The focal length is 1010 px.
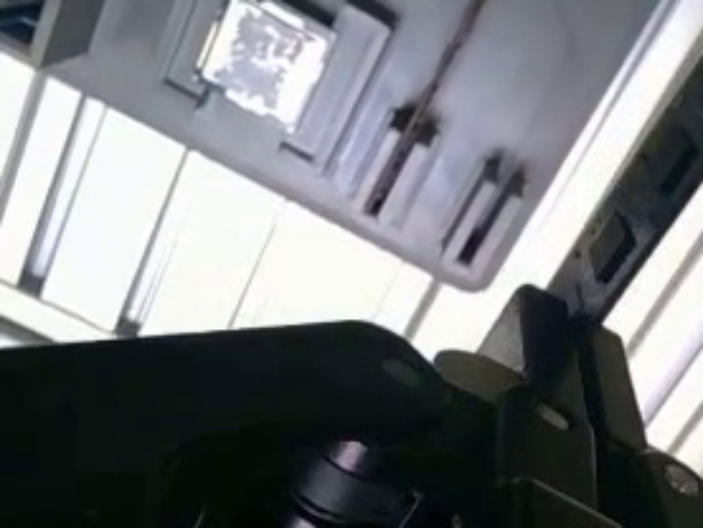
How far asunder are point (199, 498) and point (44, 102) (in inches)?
12.50

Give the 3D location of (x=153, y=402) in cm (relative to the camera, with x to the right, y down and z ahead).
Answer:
(-1.7, 1.2, 9.1)

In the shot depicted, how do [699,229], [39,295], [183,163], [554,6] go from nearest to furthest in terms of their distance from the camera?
[554,6] < [699,229] < [183,163] < [39,295]

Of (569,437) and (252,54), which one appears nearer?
(569,437)

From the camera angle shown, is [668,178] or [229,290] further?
[229,290]

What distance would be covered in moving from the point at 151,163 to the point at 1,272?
78mm

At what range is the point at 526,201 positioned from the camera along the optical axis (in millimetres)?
361

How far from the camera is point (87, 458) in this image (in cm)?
8.2

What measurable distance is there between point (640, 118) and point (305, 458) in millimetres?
279

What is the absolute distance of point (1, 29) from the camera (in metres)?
0.332

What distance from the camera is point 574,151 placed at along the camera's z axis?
0.357 meters

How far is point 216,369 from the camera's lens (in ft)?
0.325

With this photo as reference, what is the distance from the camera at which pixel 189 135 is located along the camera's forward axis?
37.2 cm

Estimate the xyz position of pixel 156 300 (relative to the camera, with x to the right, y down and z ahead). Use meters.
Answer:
(-0.074, 0.015, 0.407)

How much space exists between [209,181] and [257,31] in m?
0.065

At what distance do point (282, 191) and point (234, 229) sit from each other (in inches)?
1.14

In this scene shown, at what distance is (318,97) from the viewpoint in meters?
0.349

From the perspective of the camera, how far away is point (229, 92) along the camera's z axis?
352mm

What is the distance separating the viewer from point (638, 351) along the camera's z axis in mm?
380

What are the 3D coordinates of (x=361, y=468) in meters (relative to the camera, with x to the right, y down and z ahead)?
(0.001, 0.021, 0.103)

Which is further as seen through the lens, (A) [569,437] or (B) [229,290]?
(B) [229,290]

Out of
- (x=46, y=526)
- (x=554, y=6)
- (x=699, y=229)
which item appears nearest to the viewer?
(x=46, y=526)

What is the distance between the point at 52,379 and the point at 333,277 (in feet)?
0.995
